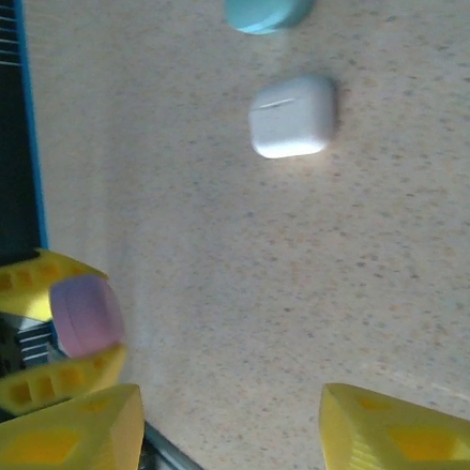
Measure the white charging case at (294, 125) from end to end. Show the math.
Physical span ≈ 4.2 cm
Endpoints: (289, 80), (298, 154)
Apparent span = sqrt((298 - 289)^2 + (154 - 80)^2) = 75 px
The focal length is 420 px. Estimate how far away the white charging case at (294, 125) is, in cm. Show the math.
Depth = focal length * physical span / apparent span = 420 * 4.2 / 75 = 23.5 cm
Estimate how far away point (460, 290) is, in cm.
20.1
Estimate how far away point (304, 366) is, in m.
0.289
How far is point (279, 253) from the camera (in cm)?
29.3
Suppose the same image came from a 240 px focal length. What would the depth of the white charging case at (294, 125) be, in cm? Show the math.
Depth = focal length * physical span / apparent span = 240 * 4.2 / 75 = 13.4 cm
